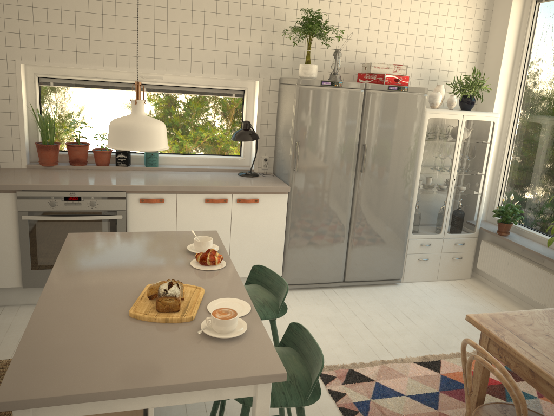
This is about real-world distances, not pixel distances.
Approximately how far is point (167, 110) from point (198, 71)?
44 centimetres

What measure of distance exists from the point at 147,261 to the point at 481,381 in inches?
62.7

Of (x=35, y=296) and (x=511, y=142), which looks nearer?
(x=35, y=296)

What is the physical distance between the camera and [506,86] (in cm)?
447

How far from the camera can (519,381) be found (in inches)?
119

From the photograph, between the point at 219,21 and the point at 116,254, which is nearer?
the point at 116,254

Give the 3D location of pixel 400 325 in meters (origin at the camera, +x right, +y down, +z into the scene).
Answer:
(0.93, 0.92, 3.64)

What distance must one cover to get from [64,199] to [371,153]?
2.38 m

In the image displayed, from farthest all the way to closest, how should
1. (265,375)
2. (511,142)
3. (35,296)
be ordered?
(511,142), (35,296), (265,375)

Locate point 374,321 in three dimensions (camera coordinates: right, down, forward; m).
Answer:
(0.74, 0.89, 3.67)

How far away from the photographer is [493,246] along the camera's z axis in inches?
171

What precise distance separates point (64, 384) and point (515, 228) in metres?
4.17

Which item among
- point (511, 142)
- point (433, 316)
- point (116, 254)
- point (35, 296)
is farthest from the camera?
point (511, 142)

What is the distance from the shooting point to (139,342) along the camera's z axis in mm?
1559

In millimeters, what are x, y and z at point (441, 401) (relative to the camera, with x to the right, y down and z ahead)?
(945, 1131, 2762)

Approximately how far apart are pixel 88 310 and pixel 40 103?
8.86 feet

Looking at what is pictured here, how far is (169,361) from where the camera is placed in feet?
4.82

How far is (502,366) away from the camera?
1669mm

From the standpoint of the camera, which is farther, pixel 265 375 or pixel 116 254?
pixel 116 254

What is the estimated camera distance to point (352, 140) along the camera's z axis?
3.89m

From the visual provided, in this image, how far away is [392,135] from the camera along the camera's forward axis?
3.97 m

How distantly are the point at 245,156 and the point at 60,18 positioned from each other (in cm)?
181

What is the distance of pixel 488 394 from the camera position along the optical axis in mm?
2862
